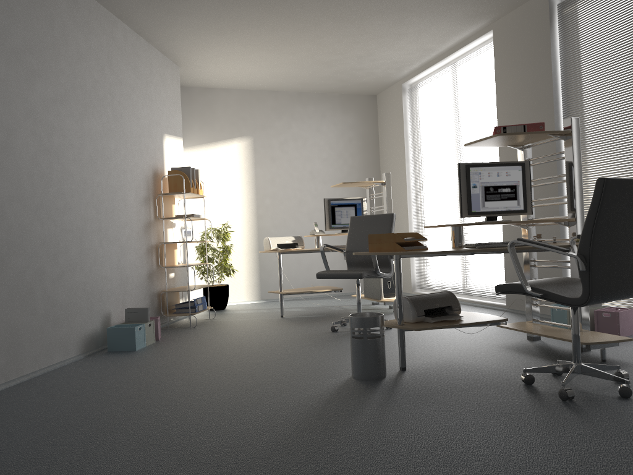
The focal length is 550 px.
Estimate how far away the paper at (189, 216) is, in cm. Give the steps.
Endpoints: (175, 216), (201, 215)
True size ~ 28.6 cm
Apparent size = sqrt((201 - 175)**2 + (216 - 215)**2) = 26 px
Depth = focal length * true size / apparent size = 550 * 28.6 / 26 = 605.0 cm
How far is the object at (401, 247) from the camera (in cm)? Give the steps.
Endpoints: (369, 248), (426, 246)
True size ~ 37.0 cm
Apparent size = sqrt((426 - 369)**2 + (248 - 246)**2) = 57 px
Depth = focal length * true size / apparent size = 550 * 37.0 / 57 = 357.0 cm
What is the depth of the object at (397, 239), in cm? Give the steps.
Endpoints: (368, 243), (424, 236)
True size ~ 36.3 cm
Apparent size = sqrt((424 - 368)**2 + (243 - 236)**2) = 56 px
Depth = focal length * true size / apparent size = 550 * 36.3 / 56 = 356.5 cm
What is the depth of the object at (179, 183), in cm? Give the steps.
Endpoints: (168, 181), (194, 181)
True size ~ 27.9 cm
Apparent size = 194 - 168 = 26 px
Depth = focal length * true size / apparent size = 550 * 27.9 / 26 = 590.2 cm
